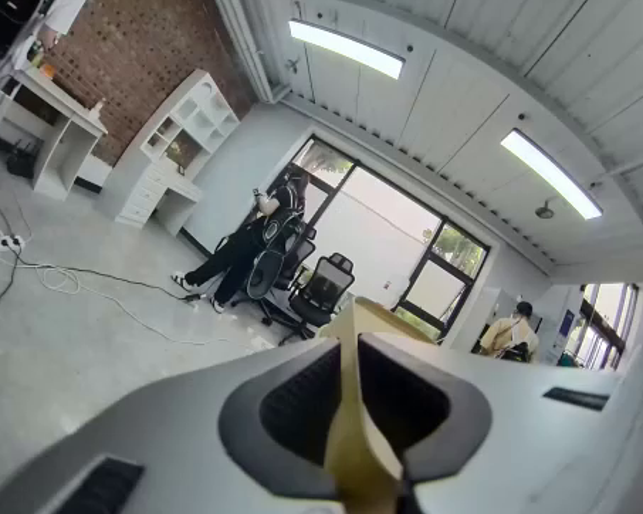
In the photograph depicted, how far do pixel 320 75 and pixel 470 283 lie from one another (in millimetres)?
3659

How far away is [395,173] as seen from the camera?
9.006 feet

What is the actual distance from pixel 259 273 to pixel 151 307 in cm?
87.2

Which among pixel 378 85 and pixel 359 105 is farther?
pixel 359 105

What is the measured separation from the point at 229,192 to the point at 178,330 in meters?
2.156

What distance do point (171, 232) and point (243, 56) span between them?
2.502 metres

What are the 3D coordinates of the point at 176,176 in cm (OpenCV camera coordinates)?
(-172.2, -88.7, 216.5)

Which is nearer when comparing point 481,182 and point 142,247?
point 142,247

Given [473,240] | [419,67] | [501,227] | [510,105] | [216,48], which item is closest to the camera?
[510,105]

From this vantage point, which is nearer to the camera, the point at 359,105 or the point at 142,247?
the point at 142,247

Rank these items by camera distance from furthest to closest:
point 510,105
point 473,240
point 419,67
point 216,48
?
1. point 473,240
2. point 216,48
3. point 419,67
4. point 510,105

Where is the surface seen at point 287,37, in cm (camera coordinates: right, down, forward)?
(-48.0, -257.5, 176.0)

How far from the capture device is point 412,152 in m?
2.549

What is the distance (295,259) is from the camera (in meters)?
2.638

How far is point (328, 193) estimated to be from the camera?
3093 millimetres

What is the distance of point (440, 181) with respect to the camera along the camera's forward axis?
257.4 cm

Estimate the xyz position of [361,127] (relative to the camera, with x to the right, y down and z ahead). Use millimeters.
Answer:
(558, -1883, 2709)

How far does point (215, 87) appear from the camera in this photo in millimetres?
1910

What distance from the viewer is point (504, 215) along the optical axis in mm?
2349

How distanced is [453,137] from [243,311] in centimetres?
295.1

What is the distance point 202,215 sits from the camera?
284.8cm

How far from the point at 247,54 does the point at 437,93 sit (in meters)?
2.300

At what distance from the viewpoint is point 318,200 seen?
3.102 m
